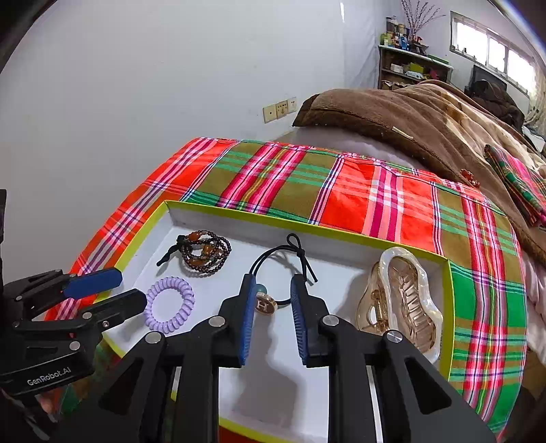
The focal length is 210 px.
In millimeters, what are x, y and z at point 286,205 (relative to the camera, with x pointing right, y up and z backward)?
(15, 24, -213)

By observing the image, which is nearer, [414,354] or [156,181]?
[414,354]

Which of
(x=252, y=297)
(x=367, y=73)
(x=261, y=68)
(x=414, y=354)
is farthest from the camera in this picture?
(x=367, y=73)

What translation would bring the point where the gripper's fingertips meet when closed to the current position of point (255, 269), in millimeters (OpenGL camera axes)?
(-15, 2, -47)

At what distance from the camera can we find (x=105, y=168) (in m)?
0.594

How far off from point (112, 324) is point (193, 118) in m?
0.876

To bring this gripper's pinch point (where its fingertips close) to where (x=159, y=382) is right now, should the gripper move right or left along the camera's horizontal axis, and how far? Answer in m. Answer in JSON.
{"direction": "left", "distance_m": 0.038}

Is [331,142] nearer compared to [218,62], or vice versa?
[331,142]

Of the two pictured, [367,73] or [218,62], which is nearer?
[218,62]

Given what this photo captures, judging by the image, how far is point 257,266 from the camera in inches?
7.00

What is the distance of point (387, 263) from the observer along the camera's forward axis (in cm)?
13.1

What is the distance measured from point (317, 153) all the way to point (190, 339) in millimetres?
266

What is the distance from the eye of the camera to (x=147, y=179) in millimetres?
303

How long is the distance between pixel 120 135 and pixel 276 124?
813 mm

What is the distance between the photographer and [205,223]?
204mm

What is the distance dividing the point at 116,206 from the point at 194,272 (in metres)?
0.796

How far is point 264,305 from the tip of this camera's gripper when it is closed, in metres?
0.024

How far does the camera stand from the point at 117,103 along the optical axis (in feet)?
1.631

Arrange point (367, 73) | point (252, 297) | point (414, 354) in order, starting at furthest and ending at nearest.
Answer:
point (367, 73) → point (252, 297) → point (414, 354)

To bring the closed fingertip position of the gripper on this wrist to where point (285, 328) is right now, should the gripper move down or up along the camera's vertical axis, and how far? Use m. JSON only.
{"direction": "down", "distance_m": 0.037}

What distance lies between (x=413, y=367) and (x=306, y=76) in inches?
53.53

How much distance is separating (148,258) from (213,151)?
19.3 cm

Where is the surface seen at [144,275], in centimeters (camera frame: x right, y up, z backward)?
(-13.0, -4.8, -18.5)

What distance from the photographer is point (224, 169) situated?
10.59 inches

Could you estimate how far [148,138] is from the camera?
668 mm

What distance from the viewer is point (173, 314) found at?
0.157 metres

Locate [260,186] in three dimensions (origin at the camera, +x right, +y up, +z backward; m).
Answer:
(-0.013, 0.050, -0.241)
